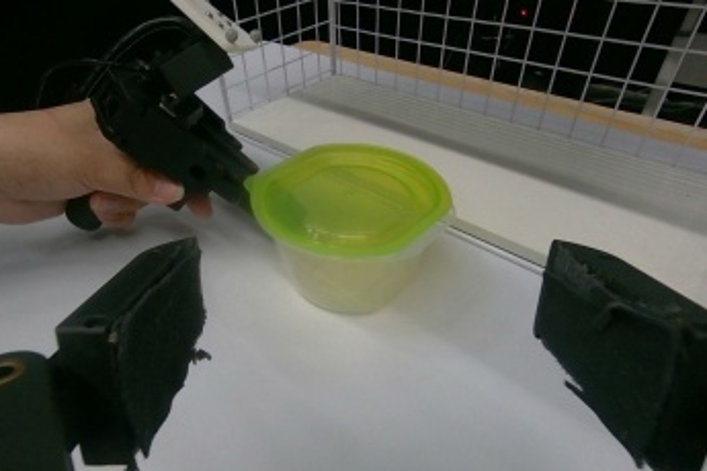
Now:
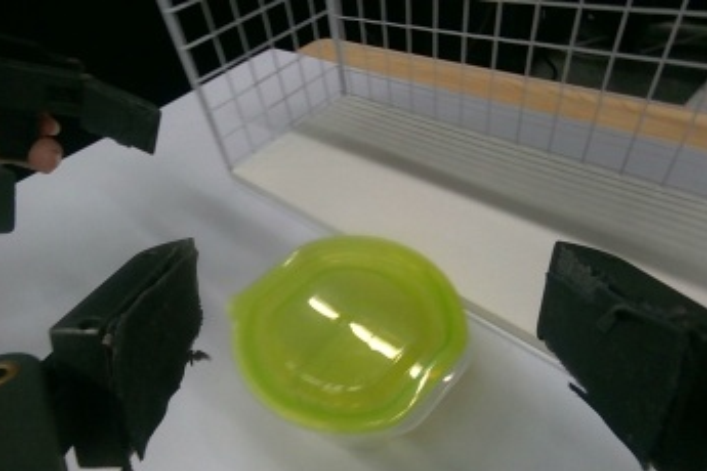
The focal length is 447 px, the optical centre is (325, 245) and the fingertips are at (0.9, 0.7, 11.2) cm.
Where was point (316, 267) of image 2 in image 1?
[323, 163]
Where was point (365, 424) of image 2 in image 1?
[367, 253]
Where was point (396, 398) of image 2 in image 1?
[391, 239]
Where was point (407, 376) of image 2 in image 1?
[402, 227]
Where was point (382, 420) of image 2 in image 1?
[381, 251]
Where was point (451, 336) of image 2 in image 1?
[438, 205]
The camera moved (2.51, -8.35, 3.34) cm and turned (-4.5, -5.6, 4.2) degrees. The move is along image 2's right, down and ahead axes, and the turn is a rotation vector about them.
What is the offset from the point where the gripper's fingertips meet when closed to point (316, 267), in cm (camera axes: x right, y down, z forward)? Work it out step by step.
Same point in image 1: (323, 163)
Lens distortion: small
Without the rotation = (323, 163) rotated by (4.5, 5.6, -4.2) degrees = (360, 124)
Parallax in y = 124 - 267 = -143 px
Pixels from centre = 124 - 245 = -121 px
Depth = (focal length · move down - pixels from centre · move ahead) / parallax = (447 · (-8.35) - (-121) · 3.34) / (-143) = (-3732.45 - (-404.14)) / (-143) = -3328.31 / (-143) = 23.3 cm
Right of the camera = (x - centre x) · depth / focal length = (316 - 325) · 23.3 / 447 = -0.5 cm
Down from the camera = (y - centre y) · depth / focal length = (267 - 245) · 23.3 / 447 = 1.1 cm
From the fingertips = (right, down, depth) - fingertips = (-0.5, 1.1, 23.3) - (0.9, 0.7, 11.2) = (-1.4, 0.4, 12.1) cm
Between the fingers? no
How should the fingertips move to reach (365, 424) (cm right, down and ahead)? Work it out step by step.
Same point in image 1: (367, 253)
Lens distortion: small
Without the rotation = (367, 253) rotated by (4.5, 5.6, -4.2) degrees = (411, 213)
Parallax in y = 213 - 424 = -211 px
Pixels from centre = 213 - 245 = -32 px
Depth = (focal length · move down - pixels from centre · move ahead) / parallax = (447 · (-8.35) - (-32) · 3.34) / (-211) = (-3732.45 - (-106.88)) / (-211) = -3625.57 / (-211) = 17.2 cm
Right of the camera = (x - centre x) · depth / focal length = (365 - 325) · 17.2 / 447 = 1.5 cm
Down from the camera = (y - centre y) · depth / focal length = (424 - 245) · 17.2 / 447 = 6.9 cm
From the fingertips = (right, down, depth) - fingertips = (1.5, 6.9, 17.2) - (0.9, 0.7, 11.2) = (0.6, 6.2, 6.0) cm
Between the fingers? no
